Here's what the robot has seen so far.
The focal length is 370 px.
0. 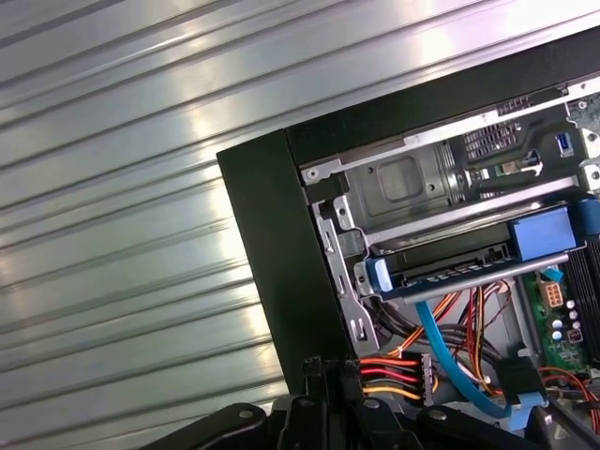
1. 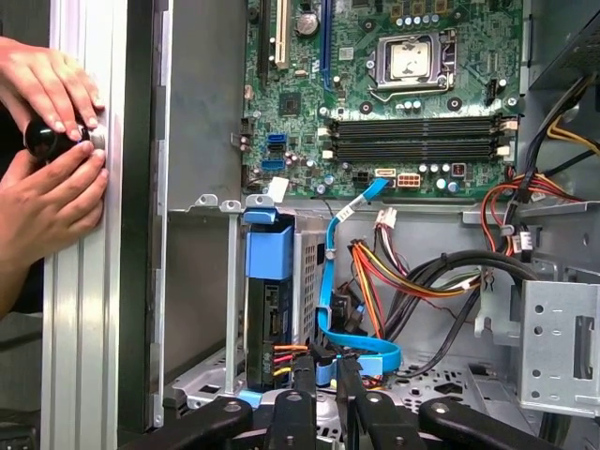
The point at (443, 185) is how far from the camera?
The scene depth at the point at (443, 185) is 31.3 cm.
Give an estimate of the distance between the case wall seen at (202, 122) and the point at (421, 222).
Going straight from the case wall seen at (202, 122) to the point at (421, 222) covers 21.0 cm.
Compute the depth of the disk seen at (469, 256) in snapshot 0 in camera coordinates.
The range from the camera to the disk seen at (469, 256) in snapshot 0 is 19.1 cm.
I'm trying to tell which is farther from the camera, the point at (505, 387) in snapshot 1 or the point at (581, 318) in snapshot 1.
As for the point at (505, 387) in snapshot 1 and the point at (581, 318) in snapshot 1, the farther away is the point at (505, 387) in snapshot 1.
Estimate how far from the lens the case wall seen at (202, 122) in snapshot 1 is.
Relative to the camera, the case wall seen at (202, 122) in snapshot 1 sits at a depth of 30.6 cm.
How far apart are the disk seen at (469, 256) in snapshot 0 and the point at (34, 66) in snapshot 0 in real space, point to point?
Between the disk seen at (469, 256) in snapshot 0 and the point at (34, 66) in snapshot 0, the distance is 43.5 cm.
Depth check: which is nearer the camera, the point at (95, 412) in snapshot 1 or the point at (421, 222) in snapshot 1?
Checking the point at (95, 412) in snapshot 1 against the point at (421, 222) in snapshot 1, the one with less depth is the point at (421, 222) in snapshot 1.
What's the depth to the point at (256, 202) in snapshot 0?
The scene depth at the point at (256, 202) in snapshot 0 is 18.0 cm.
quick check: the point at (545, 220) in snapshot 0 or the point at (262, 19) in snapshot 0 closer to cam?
The point at (545, 220) in snapshot 0 and the point at (262, 19) in snapshot 0 differ in depth, and the closer of them is the point at (545, 220) in snapshot 0.
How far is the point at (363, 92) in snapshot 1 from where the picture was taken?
The camera is separated from the point at (363, 92) in snapshot 1 by 33.8 cm.
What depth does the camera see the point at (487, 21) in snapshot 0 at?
The scene depth at the point at (487, 21) in snapshot 0 is 32.8 cm.
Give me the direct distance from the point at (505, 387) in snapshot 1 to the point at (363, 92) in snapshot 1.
The distance separating the point at (505, 387) in snapshot 1 and the point at (363, 92) in snapshot 1 is roughly 27.8 cm.
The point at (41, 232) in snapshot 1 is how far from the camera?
The camera sees the point at (41, 232) in snapshot 1 at a depth of 41.4 cm.
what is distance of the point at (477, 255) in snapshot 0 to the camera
The z-distance from the camera to the point at (477, 255) in snapshot 0 is 19.1 cm.
